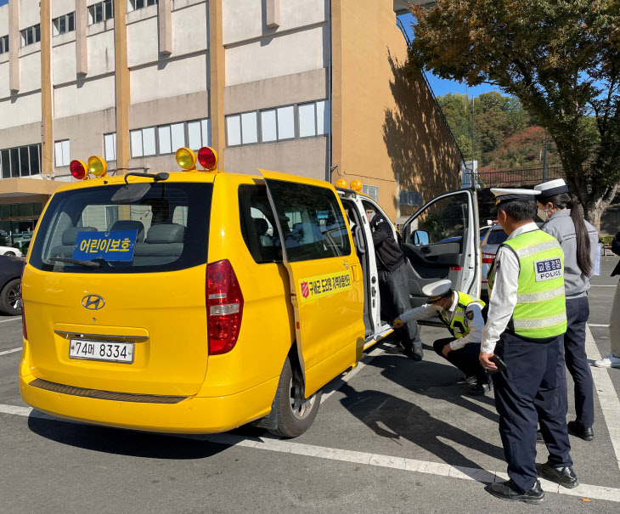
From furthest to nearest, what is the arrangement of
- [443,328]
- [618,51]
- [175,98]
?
[175,98] → [618,51] → [443,328]

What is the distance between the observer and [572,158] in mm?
20297

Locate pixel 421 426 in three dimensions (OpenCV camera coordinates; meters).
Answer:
(0.86, 1.30, 3.99)

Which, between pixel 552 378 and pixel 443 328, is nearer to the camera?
pixel 552 378

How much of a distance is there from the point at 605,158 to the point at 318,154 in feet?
36.8

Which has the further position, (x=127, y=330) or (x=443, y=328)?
(x=443, y=328)

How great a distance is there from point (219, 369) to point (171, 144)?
21395 millimetres

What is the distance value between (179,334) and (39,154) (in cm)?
2870

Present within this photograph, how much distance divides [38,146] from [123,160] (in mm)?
7088

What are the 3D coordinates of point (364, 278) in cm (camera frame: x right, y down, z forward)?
(55, 21, 522)

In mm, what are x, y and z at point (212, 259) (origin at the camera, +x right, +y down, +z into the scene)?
(-557, 15, 2969)

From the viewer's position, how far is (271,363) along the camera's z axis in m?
3.23

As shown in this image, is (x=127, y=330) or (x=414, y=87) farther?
(x=414, y=87)

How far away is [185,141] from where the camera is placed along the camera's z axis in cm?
2236

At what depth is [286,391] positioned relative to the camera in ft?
11.3

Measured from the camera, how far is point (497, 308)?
111 inches

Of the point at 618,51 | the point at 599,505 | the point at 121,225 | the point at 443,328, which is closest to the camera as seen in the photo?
the point at 599,505

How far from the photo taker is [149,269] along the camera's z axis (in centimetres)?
305

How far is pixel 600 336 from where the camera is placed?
6.75 metres

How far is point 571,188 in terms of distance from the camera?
22.0m

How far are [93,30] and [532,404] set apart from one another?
27.5 meters

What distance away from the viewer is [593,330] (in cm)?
715

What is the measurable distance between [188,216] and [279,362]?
1.08 metres
